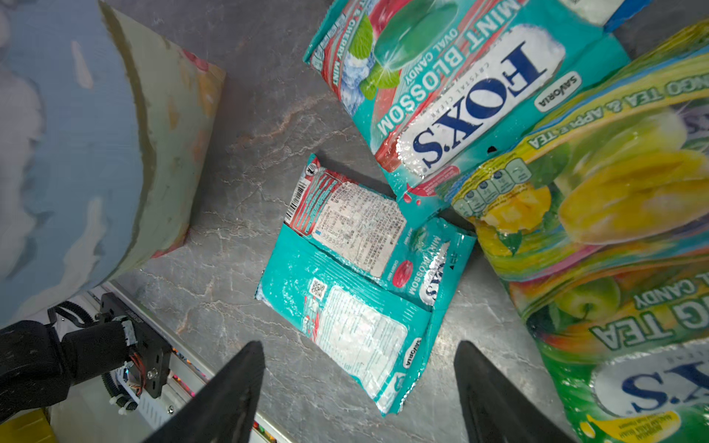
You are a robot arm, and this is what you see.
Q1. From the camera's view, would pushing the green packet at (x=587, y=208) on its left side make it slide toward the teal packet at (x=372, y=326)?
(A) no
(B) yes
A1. A

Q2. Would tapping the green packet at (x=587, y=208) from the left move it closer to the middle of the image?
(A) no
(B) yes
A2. A

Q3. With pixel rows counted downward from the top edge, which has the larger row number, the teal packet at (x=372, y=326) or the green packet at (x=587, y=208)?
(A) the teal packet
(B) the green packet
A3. A

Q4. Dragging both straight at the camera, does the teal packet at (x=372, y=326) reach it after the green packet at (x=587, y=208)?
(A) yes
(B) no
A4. A

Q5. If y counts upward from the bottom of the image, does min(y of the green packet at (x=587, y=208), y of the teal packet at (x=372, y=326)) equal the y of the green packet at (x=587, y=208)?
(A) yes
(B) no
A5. B

